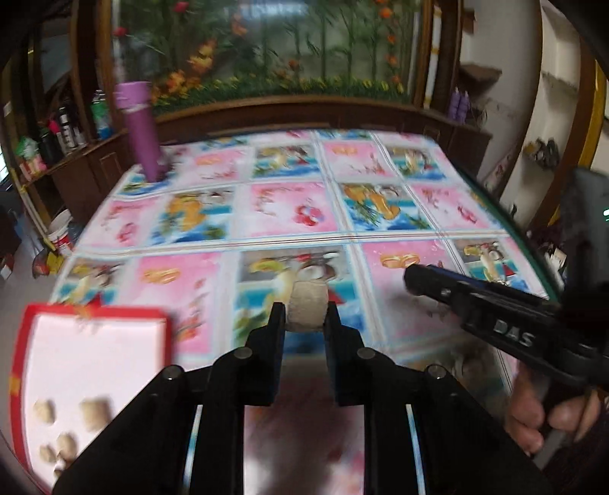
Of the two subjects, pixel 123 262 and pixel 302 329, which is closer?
pixel 302 329

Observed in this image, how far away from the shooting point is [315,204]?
33.8 cm

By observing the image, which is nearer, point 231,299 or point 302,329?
point 302,329

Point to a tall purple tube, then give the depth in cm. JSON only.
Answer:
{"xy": [140, 126], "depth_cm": 31.6}

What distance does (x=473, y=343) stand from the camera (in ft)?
0.615

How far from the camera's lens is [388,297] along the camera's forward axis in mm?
232

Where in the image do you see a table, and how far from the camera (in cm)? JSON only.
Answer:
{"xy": [289, 213], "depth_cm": 32.3}

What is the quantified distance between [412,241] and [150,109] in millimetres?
506

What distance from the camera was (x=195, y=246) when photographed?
0.911ft

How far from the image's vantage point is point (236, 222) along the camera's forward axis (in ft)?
1.014

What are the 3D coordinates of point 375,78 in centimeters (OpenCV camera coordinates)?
(42.6, -100.1, 103.6)

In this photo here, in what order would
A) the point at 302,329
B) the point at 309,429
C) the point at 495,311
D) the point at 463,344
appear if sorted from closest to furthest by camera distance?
the point at 495,311 → the point at 302,329 → the point at 309,429 → the point at 463,344

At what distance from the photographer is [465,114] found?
3.270ft

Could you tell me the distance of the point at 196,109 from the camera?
0.956 meters

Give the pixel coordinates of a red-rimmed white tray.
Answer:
(23, 342)

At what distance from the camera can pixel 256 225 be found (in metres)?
0.304

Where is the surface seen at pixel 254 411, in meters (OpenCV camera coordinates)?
(-0.038, 0.129, 0.154)

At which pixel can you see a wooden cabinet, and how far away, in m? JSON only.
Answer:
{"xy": [266, 110], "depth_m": 1.028}

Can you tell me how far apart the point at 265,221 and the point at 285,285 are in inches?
4.17

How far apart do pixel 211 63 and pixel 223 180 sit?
0.993 m

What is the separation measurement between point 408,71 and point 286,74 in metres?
0.732
